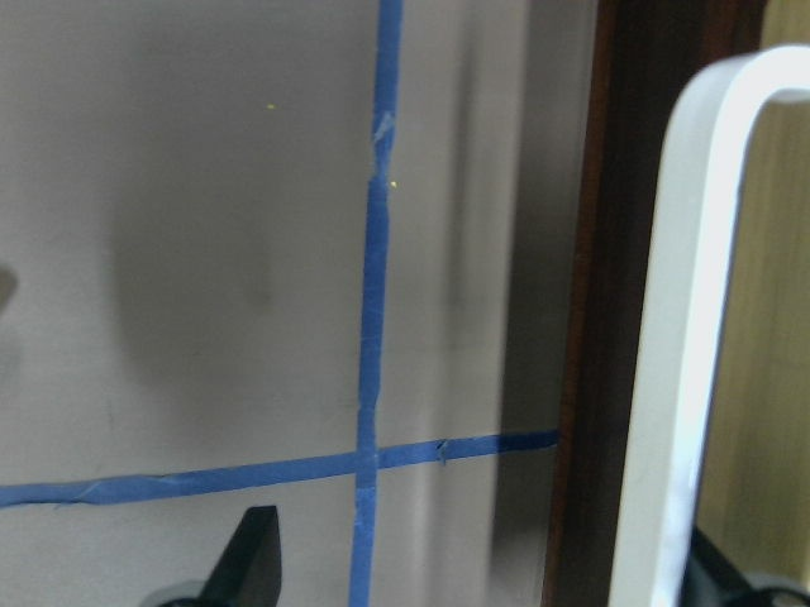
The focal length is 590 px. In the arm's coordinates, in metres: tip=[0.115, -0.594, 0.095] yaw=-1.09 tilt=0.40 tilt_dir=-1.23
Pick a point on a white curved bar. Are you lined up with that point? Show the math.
White curved bar: pixel (715, 113)
Where the gripper would land: (346, 403)
Gap right in the picture ≈ 0.049 m
Gap up in the picture ≈ 0.102 m
Picture right, in the arm's axes = (cos(yaw), sin(yaw)) = (cos(-1.09), sin(-1.09)) = (0.462, -0.887)
Picture up, in the arm's axes = (-sin(yaw), cos(yaw)) = (0.887, 0.462)
Move = gap right · picture right + gap up · picture up = 0.049 · (0.462, -0.887) + 0.102 · (0.887, 0.462) = (0.113, 0.004) m
Target = tip + move = (0.115, -0.594) + (0.113, 0.004) = (0.228, -0.590) m
Distance to move = √(0.113² + 0.004²) = 0.113 m
Lined up (within 0.02 m)? 0.113 ≥ 0.02, so no
